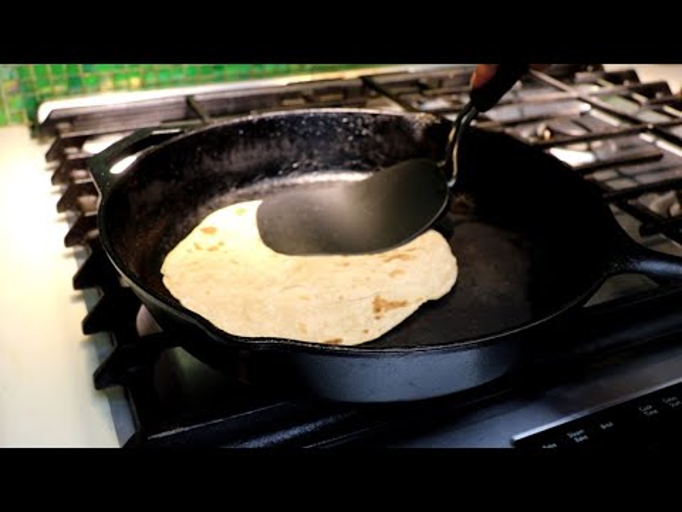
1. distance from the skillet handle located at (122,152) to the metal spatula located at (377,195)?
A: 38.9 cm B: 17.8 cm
B: 17.8 cm
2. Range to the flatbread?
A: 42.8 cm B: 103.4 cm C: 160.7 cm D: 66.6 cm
D: 66.6 cm
